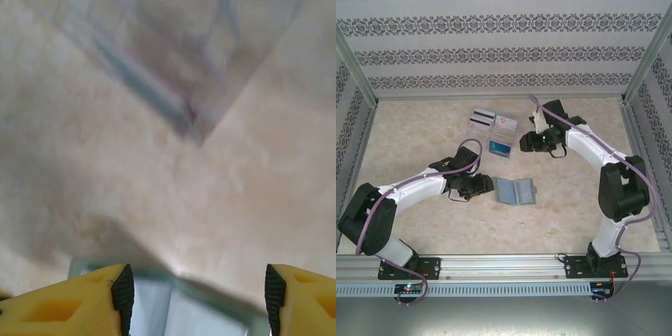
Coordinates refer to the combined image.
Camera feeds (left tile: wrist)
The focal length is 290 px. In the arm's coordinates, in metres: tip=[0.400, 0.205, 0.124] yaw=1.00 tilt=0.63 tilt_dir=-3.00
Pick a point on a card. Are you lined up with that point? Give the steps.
Card: pixel (198, 317)
Going straight down, the gripper lands at: (270, 223)
Gap right in the picture ~ -0.055 m
Gap up in the picture ~ -0.074 m
Picture right, in the arm's axes = (cos(yaw), sin(yaw)) = (cos(1.00), sin(1.00)) = (0.540, 0.841)
Picture up, in the arm's axes = (-sin(yaw), cos(yaw)) = (-0.841, 0.540)
Move = gap right * picture right + gap up * picture up = -0.055 * (0.540, 0.841) + (-0.074) * (-0.841, 0.540) = (0.033, -0.086) m
New position = tip + move = (0.400, 0.205) + (0.033, -0.086) = (0.433, 0.119) m
Distance to move = sqrt(0.033**2 + (-0.086)**2) = 0.092 m
Lined up (within 0.02 m)? 0.092 >= 0.02, so no
